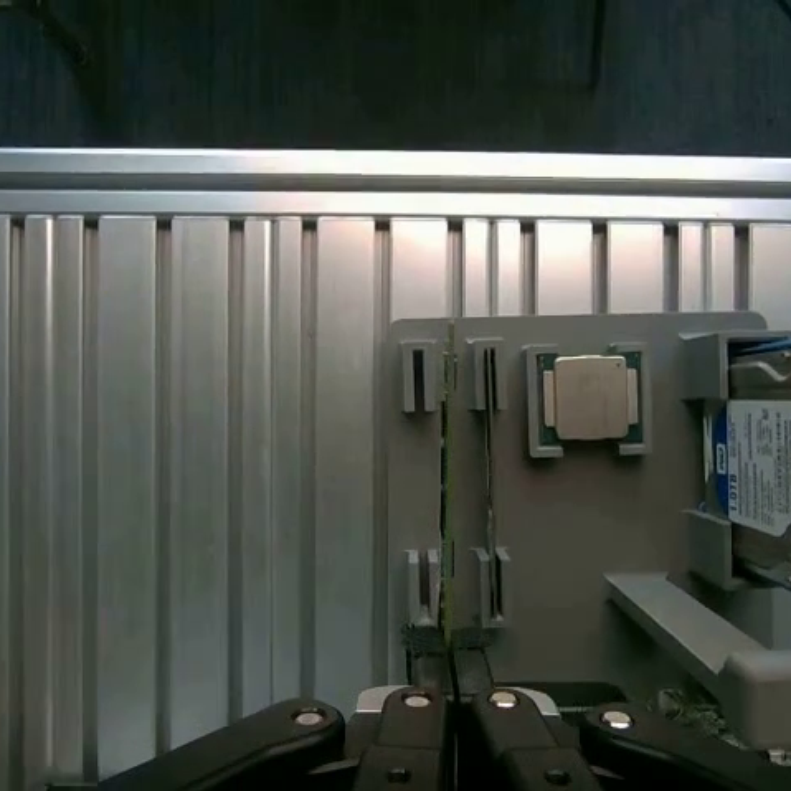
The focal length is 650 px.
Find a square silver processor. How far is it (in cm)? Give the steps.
Location: (592, 412)
Endpoints: (591, 355), (591, 440)
Size in the image = 440 − 355 = 85 px
Real size ≈ 4.3 cm
Distance from the camera = focal length × real size / size in the image = 650 × 4.3 / 85 = 32.9 cm
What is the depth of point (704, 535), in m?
0.332
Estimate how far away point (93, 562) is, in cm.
35.2
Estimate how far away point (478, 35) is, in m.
1.219
